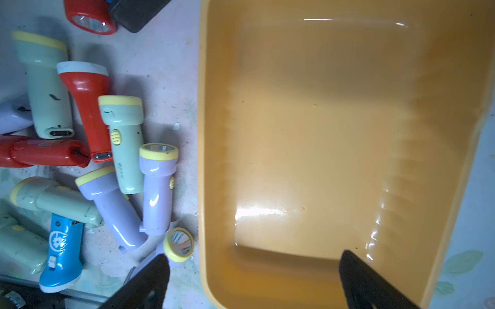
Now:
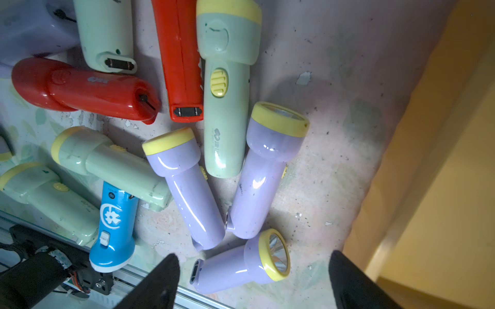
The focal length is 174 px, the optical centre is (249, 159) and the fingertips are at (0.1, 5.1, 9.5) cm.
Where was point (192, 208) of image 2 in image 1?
[114, 219]
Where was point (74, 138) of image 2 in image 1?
[28, 184]
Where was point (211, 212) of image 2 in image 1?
[132, 222]
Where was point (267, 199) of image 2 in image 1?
[164, 203]
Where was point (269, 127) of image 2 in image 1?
[148, 158]
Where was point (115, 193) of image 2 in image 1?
[61, 221]
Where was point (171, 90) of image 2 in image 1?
[91, 144]
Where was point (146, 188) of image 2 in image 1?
[82, 212]
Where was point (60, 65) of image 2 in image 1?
[20, 138]
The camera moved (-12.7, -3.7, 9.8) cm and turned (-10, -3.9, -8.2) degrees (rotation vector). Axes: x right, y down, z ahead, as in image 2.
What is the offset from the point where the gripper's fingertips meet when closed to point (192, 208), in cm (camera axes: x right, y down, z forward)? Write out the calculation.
In image 1: (114, 219)
Lens distortion: small
With the camera's turn undone = (114, 219) rotated by (10, 3.9, 8.2) degrees = (132, 168)
Shift in x = 132 − 192 = -60 px
Pixels from centre = 132 − 249 = -117 px
Depth = (focal length × move right − pixels from centre × move ahead) ÷ shift = (174 × (-12.7) − (-117) × 9.8) ÷ (-60) = (-2209.8 − (-1146.6)) ÷ (-60) = -1063.2 ÷ (-60) = 17.7 cm
Right of the camera ≈ -5.8 cm
Down from the camera ≈ 4.6 cm
From the fingertips = (right, down, depth) − fingertips = (-5.8, 4.6, 17.7) − (0.1, 5.1, 9.5) = (-5.9, -0.5, 8.2) cm
Between the fingers? no
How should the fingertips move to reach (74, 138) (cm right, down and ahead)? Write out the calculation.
In image 1: (28, 184)
Lens distortion: small
With the camera's turn undone = (28, 184) rotated by (10, 3.9, 8.2) degrees = (56, 124)
Shift in x = 56 − 74 = -18 px
Pixels from centre = 56 − 249 = -193 px
Depth = (focal length × move right − pixels from centre × move ahead) ÷ shift = (174 × (-12.7) − (-193) × 9.8) ÷ (-18) = (-2209.8 − (-1891.4)) ÷ (-18) = -318.4 ÷ (-18) = 17.7 cm
Right of the camera = (x − centre x) × depth ÷ focal length = (74 − 249) × 17.7 ÷ 174 = -17.8 cm
Down from the camera = (y − centre y) × depth ÷ focal length = (138 − 159) × 17.7 ÷ 174 = -2.1 cm
From the fingertips = (right, down, depth) − fingertips = (-17.8, -2.1, 17.7) − (0.1, 5.1, 9.5) = (-17.9, -7.2, 8.2) cm
Between the fingers? no
